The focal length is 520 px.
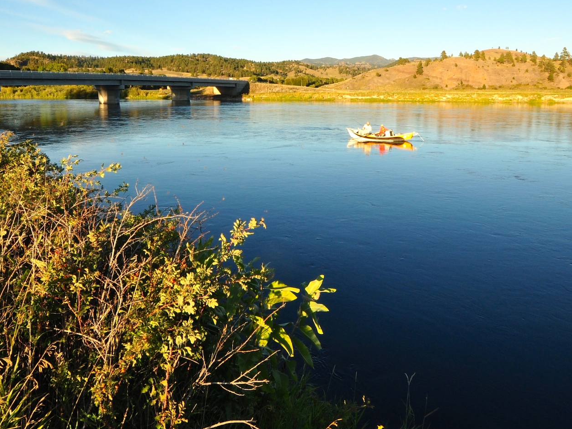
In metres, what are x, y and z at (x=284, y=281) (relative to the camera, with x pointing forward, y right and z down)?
(11.03, -0.06, 1.43)

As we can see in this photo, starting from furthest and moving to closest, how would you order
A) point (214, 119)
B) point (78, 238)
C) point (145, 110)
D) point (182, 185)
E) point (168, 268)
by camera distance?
point (145, 110), point (214, 119), point (182, 185), point (78, 238), point (168, 268)

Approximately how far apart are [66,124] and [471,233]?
133ft

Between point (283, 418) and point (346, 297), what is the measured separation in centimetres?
553

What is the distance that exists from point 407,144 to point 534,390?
93.5ft

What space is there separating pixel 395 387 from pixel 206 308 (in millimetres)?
4181

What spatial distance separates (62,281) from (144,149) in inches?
1084

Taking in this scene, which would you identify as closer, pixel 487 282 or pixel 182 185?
pixel 487 282

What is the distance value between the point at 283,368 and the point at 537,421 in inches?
132

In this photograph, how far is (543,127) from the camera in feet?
152

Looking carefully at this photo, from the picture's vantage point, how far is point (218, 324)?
474 centimetres

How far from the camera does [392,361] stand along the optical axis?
829 cm

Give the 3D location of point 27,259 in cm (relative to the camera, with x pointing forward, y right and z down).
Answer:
(439, -231, 40)

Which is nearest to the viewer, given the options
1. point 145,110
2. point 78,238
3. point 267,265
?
point 78,238

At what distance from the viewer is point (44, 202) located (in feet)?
20.6

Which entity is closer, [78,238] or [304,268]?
[78,238]

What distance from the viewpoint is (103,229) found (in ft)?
15.9

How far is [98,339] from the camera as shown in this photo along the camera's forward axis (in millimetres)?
3817

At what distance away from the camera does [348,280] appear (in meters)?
11.4

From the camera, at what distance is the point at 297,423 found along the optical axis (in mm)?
5336

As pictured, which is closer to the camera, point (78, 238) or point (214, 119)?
point (78, 238)

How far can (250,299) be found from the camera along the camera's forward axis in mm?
5002

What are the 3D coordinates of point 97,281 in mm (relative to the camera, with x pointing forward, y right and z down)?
(4487, -1698, 598)
